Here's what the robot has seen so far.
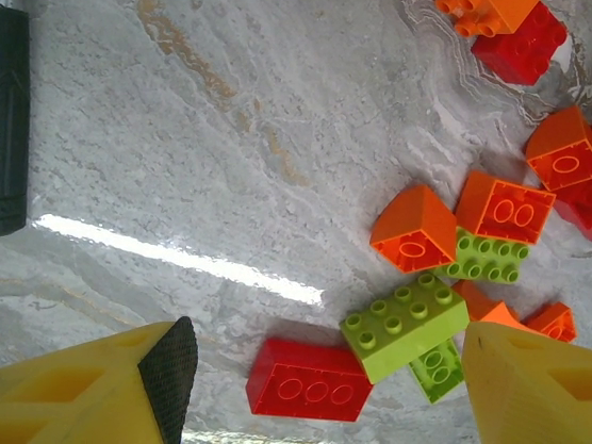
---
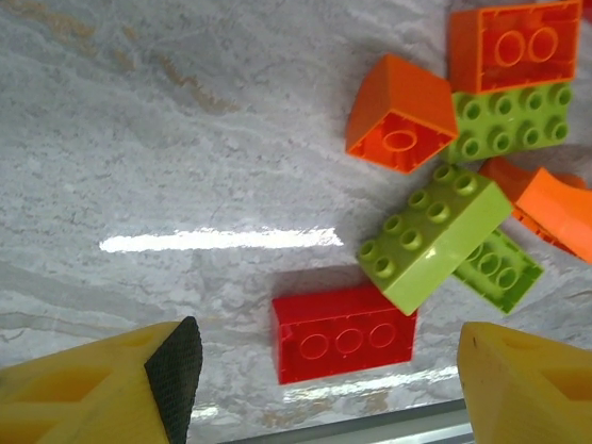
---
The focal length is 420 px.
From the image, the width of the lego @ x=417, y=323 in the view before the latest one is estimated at 35 millimetres.
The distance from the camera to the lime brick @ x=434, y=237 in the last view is 168 millimetres.
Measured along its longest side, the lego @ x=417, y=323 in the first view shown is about 65 millimetres.
